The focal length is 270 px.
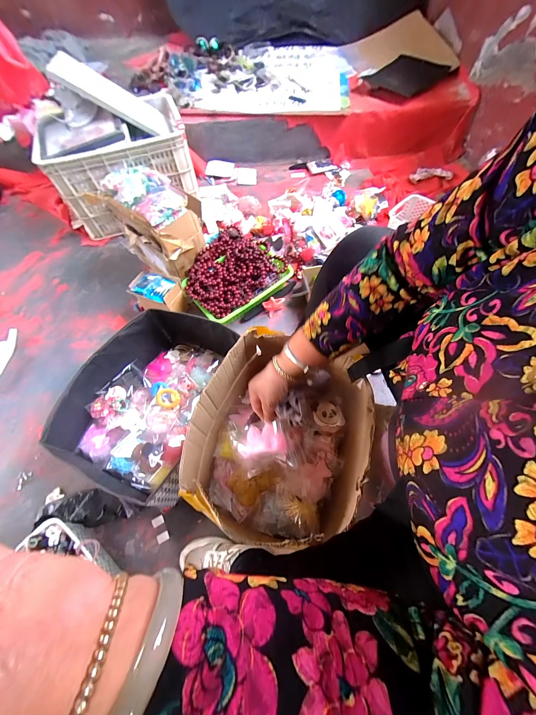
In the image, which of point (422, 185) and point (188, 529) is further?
point (422, 185)

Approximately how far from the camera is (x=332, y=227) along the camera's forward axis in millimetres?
1011

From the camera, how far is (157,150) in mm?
986

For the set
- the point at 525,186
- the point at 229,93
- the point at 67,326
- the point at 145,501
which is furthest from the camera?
the point at 229,93

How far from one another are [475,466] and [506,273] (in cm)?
13.7

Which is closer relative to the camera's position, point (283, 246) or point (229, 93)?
point (283, 246)

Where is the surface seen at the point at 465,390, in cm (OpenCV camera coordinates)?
(14.7, 2.5, 20.0)

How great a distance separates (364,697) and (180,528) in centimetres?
60.9

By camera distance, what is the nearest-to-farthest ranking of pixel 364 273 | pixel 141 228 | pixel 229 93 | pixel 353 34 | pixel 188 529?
pixel 364 273, pixel 188 529, pixel 141 228, pixel 229 93, pixel 353 34

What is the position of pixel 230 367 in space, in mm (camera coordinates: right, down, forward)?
(-79, 21, 572)

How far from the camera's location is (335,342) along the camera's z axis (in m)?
0.367

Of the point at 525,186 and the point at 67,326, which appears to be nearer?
the point at 525,186

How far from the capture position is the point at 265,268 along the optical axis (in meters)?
0.907

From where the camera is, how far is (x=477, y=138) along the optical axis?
1.201m

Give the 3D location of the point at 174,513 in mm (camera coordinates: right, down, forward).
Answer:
(-229, 383, 659)

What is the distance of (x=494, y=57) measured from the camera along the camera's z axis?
1.084m

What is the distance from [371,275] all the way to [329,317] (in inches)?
2.81

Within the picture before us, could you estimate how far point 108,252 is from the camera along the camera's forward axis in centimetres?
112.5

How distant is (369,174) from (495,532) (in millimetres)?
1627

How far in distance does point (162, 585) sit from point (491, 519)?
0.648 ft

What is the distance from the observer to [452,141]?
128.1 centimetres

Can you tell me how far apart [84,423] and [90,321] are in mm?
450

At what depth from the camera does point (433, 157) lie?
4.282 feet
